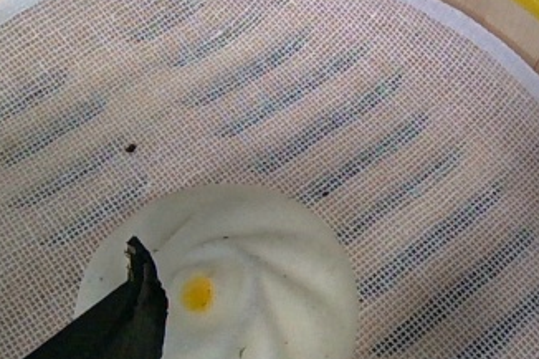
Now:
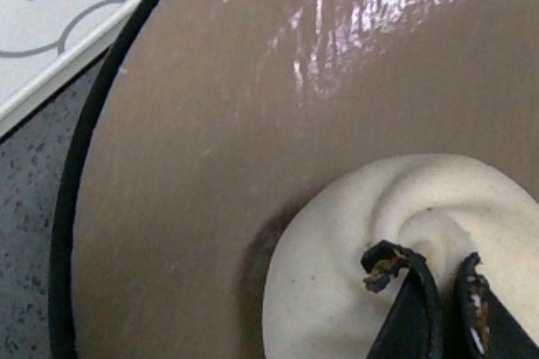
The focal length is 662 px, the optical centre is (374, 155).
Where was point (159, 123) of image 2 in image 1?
out of view
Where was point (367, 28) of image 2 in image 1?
out of view
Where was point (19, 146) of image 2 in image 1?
out of view
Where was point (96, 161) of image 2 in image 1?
out of view
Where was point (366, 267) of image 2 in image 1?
on the gripper
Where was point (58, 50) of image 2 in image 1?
out of view
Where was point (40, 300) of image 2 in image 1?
out of view
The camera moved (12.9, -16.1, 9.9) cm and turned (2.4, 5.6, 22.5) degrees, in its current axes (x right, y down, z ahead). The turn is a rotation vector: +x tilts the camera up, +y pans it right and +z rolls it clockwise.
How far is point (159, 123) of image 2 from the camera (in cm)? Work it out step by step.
In image 1: out of view, so can't triangulate
Depth ≈ 14.5 cm
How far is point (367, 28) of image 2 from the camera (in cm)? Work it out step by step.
In image 1: out of view, so can't triangulate
Depth ≈ 17.5 cm
